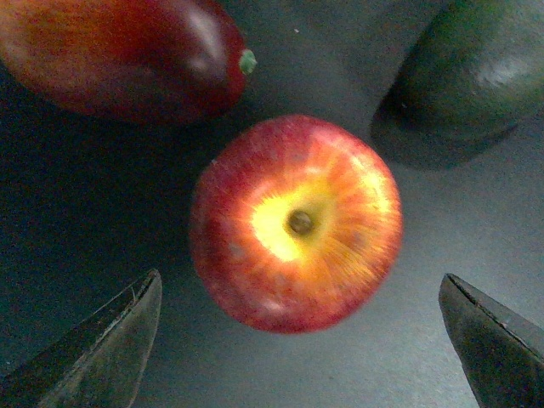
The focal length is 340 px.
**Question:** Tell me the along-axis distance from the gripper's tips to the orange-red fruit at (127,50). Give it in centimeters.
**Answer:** 5.1

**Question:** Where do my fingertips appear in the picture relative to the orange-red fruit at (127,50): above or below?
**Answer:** below

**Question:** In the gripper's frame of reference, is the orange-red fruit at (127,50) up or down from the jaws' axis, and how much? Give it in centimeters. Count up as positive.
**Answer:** 5.9

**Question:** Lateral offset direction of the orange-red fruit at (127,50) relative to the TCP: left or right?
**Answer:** left

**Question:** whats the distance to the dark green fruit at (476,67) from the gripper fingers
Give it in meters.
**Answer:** 0.099

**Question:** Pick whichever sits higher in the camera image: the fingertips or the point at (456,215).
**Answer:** the point at (456,215)

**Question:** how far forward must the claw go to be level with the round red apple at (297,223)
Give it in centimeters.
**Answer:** 1.4

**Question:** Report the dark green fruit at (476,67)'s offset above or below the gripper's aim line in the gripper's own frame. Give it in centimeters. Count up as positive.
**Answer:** 5.3

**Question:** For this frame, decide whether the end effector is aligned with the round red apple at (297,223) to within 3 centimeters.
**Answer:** yes

